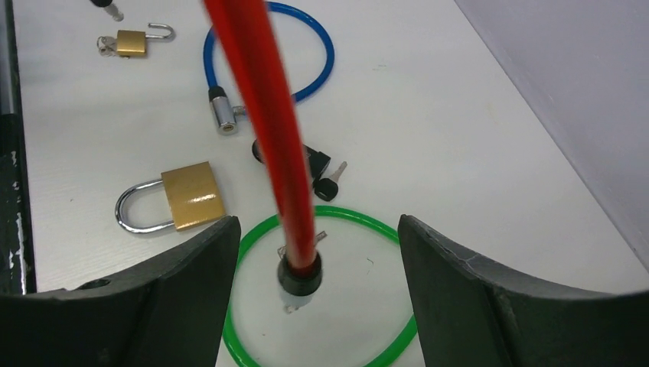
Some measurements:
length estimate for the brass padlock near <194, 199>:
100 mm
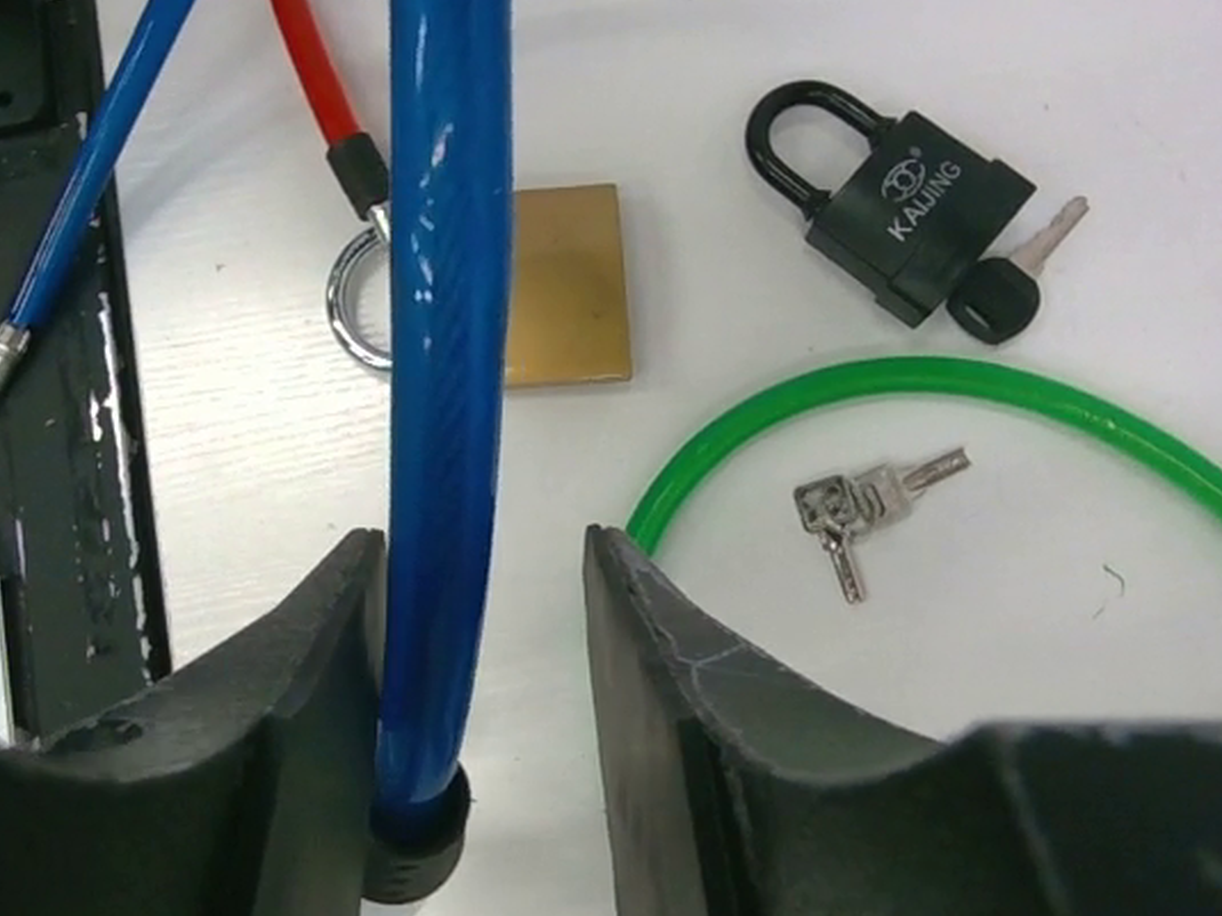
length estimate for the black padlock:
87 mm
